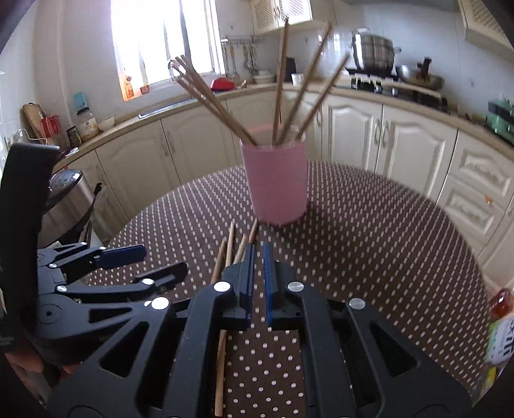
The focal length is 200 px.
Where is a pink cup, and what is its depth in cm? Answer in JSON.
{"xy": [275, 170], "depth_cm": 22.1}
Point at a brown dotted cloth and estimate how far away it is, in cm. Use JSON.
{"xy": [368, 238], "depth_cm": 22.1}
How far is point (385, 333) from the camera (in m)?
0.046
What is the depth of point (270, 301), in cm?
7.3
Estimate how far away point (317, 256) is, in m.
0.215
